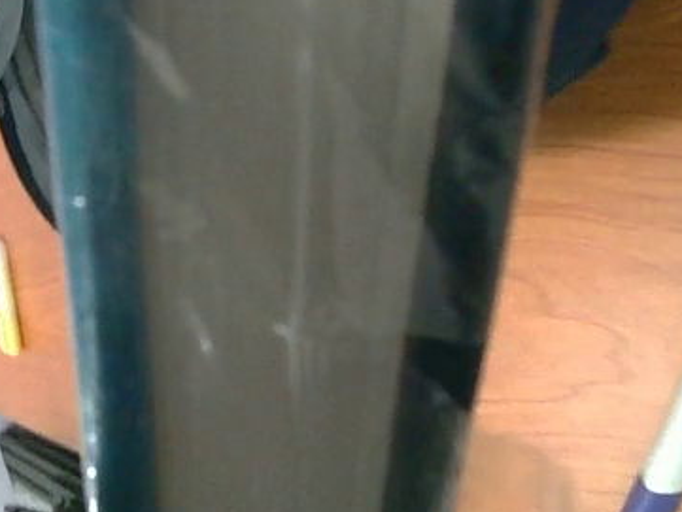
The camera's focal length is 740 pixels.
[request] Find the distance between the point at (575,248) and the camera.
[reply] ~9.2 in.
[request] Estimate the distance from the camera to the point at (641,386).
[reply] ~9.2 in.
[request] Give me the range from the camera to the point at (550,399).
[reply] ~10.2 in.
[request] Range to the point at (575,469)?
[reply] ~10.3 in.
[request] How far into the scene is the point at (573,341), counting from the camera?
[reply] ~9.6 in.
